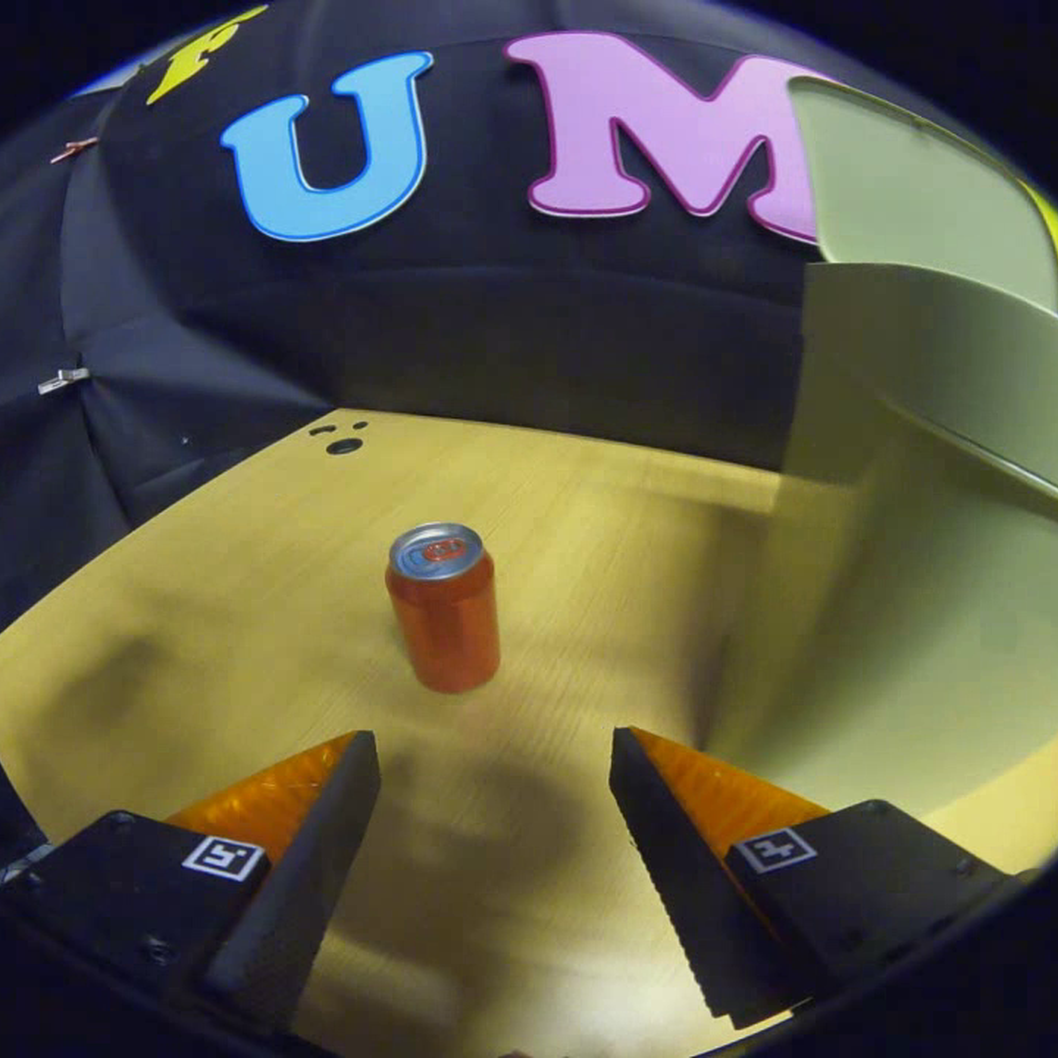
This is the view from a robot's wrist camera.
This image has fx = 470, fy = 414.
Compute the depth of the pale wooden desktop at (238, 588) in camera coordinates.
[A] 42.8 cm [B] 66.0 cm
A
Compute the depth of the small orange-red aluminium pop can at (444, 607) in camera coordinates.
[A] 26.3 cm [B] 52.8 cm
A
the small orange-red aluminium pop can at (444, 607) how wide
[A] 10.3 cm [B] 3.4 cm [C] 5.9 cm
C
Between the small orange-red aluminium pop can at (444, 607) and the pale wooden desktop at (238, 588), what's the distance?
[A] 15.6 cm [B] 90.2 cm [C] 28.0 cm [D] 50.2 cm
C
